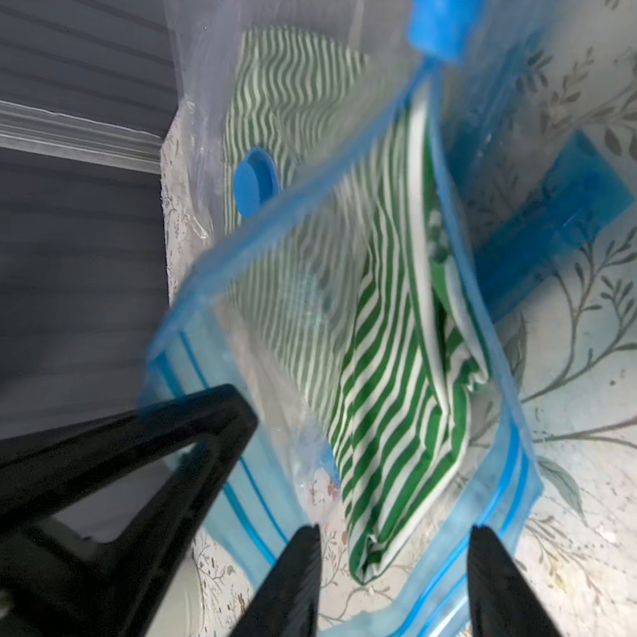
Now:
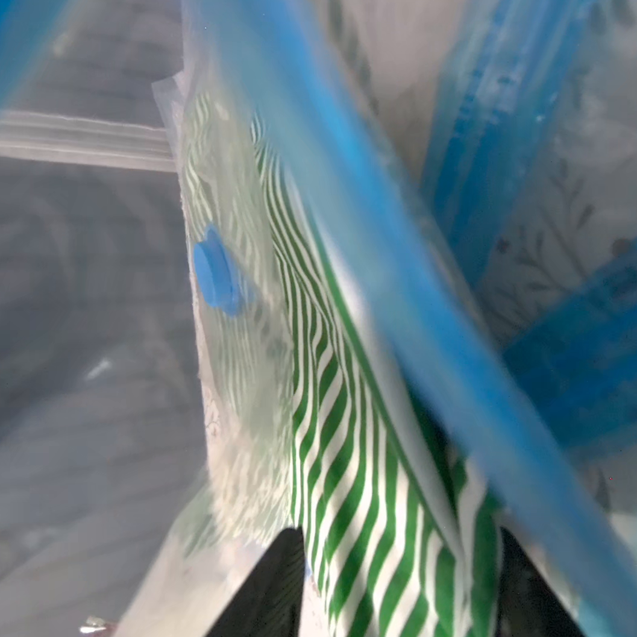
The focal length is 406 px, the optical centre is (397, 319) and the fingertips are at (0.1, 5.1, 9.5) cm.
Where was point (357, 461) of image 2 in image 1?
[384, 352]
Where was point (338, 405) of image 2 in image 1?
[371, 319]
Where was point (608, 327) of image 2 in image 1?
[522, 232]
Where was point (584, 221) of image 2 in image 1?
[514, 184]
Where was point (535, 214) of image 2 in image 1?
[490, 184]
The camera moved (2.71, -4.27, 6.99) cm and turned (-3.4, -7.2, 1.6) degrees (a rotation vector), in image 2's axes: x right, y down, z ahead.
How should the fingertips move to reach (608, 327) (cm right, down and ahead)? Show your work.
Match in image 1: (522, 232)
Lens distortion: small, but non-square pixels can throw off triangulation
Depth: about 8.0 cm
Right of the camera = (x - centre x) * depth / focal length = (608 - 397) * 8.0 / 406 = 4.2 cm
Down from the camera = (y - centre y) * depth / focal length = (327 - 319) * 8.0 / 406 = 0.2 cm
From the fingertips = (right, down, depth) - fingertips = (4.2, 0.2, 8.0) - (0.1, 5.1, 9.5) = (4.1, -4.9, -1.5) cm
If I closed now, would that point be between the fingertips? no
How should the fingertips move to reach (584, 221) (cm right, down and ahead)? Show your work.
Match in image 1: (514, 184)
Lens distortion: small, but non-square pixels can throw off triangulation
Depth: about 8.2 cm
Right of the camera: about 3.8 cm
Down from the camera: about -1.8 cm
From the fingertips = (right, down, depth) - fingertips = (3.8, -1.8, 8.2) - (0.1, 5.1, 9.5) = (3.7, -6.9, -1.3) cm
If I closed now, would that point be between the fingertips? no
